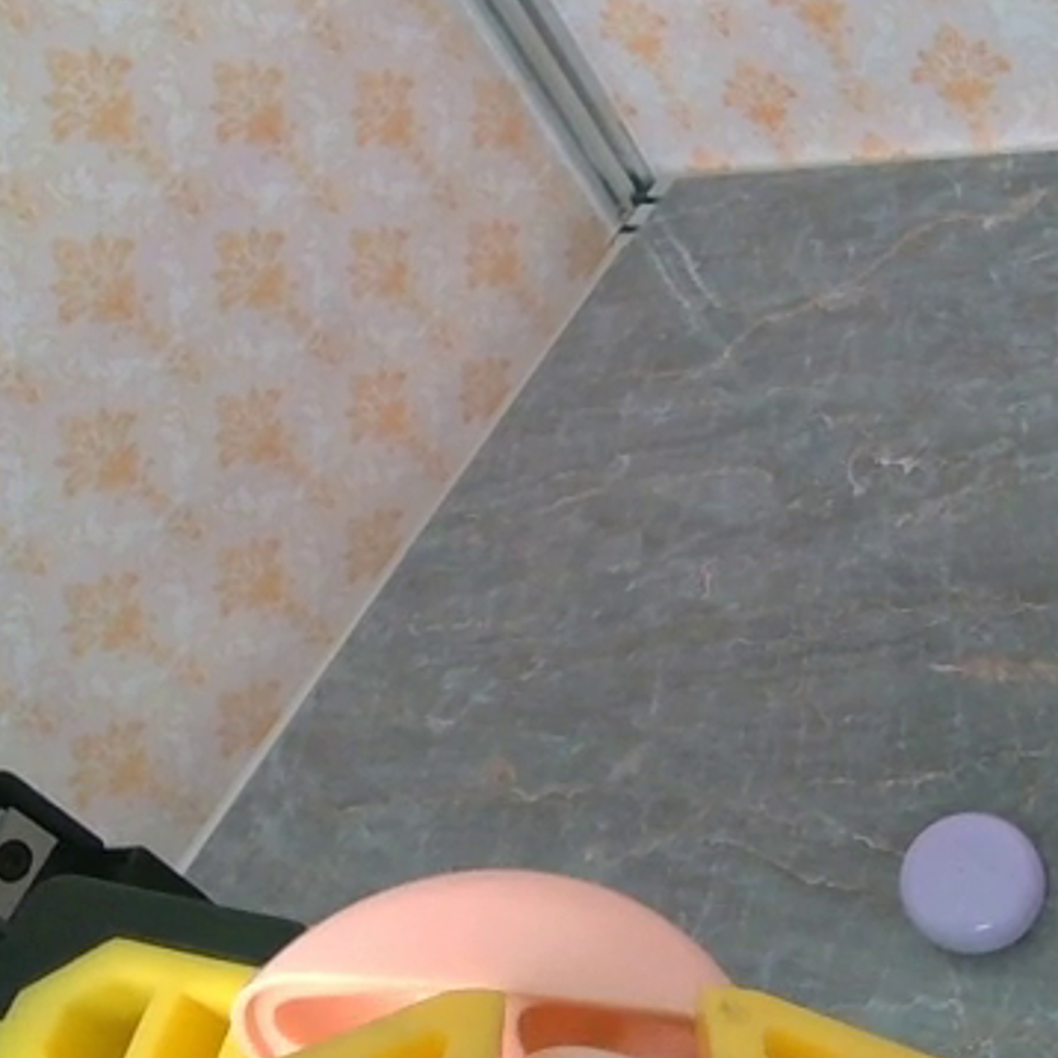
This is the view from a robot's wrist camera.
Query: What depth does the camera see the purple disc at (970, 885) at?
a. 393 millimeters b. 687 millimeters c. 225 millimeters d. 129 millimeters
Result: a
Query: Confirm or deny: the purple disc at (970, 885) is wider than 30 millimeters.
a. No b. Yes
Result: b
